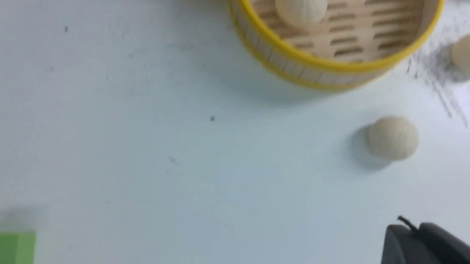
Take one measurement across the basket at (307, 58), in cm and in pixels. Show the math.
Actual span ≈ 18.0 cm
Edges: (245, 44), (421, 44)
Span in the image = 421 - 245 = 176 px
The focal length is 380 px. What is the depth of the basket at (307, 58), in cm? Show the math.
Depth = focal length * actual span / span in the image = 380 * 18.0 / 176 = 38.9 cm
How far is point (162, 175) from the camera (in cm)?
39.6
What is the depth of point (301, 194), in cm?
41.2
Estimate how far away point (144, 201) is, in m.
0.390
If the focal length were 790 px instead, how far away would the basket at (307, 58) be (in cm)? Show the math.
Depth = focal length * actual span / span in the image = 790 * 18.0 / 176 = 80.8 cm
